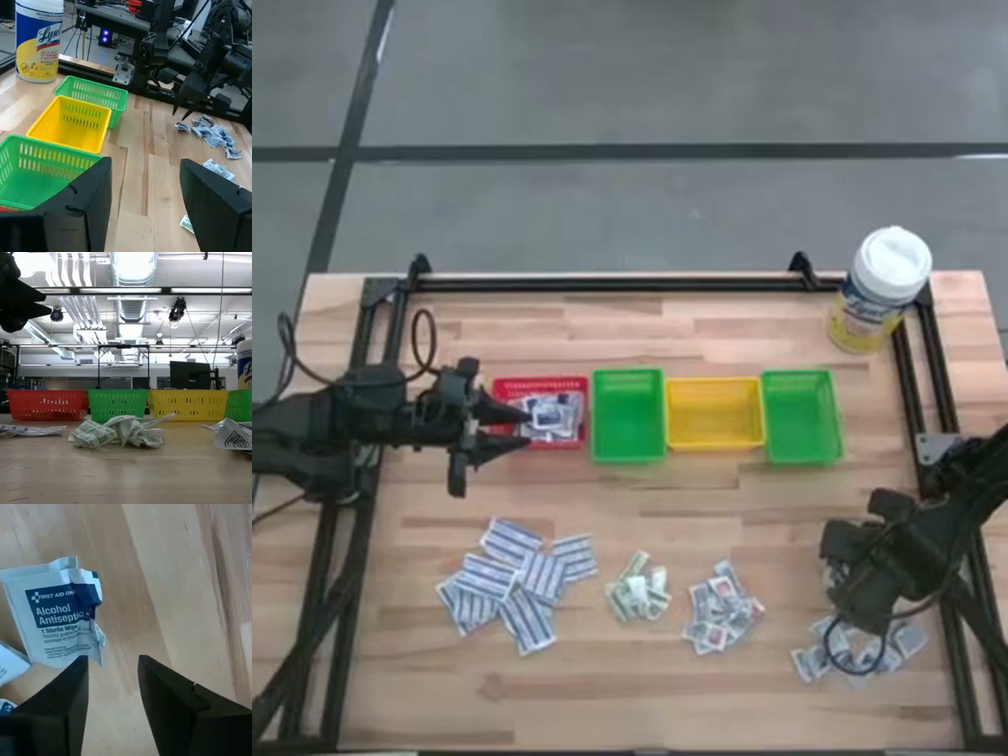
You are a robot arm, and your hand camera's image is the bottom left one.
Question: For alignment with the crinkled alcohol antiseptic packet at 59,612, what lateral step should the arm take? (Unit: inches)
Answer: left by 1.0 inches

